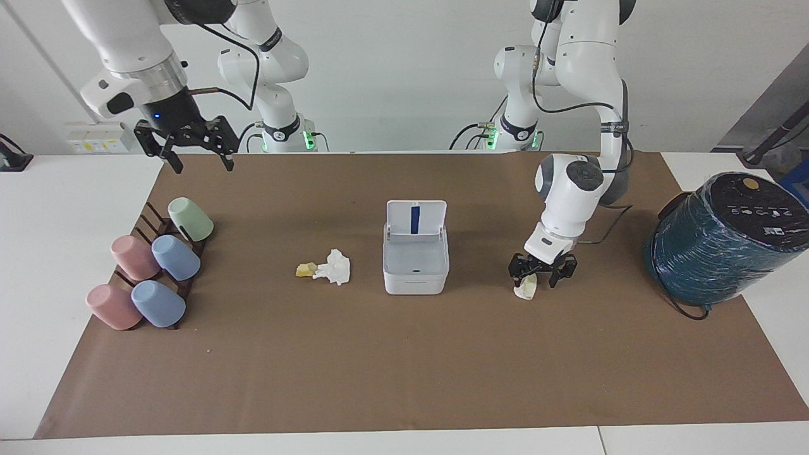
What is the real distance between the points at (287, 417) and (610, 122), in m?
0.89
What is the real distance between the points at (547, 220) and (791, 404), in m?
0.67
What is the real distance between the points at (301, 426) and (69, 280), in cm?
70.0
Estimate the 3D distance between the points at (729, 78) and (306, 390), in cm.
225.3
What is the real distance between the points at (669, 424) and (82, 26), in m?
1.18
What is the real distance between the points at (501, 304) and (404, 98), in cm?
121.1
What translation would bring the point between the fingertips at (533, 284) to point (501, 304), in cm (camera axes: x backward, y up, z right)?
1.1, -4.6, -8.1
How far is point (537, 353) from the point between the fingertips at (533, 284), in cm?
16.6
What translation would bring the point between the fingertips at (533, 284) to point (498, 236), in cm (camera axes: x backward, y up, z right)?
-10.7, 11.6, -5.8
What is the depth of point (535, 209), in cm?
111.3
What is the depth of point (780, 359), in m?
0.89
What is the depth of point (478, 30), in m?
1.57
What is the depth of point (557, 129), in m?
2.02
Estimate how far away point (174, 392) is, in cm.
81.4
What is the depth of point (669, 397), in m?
0.83
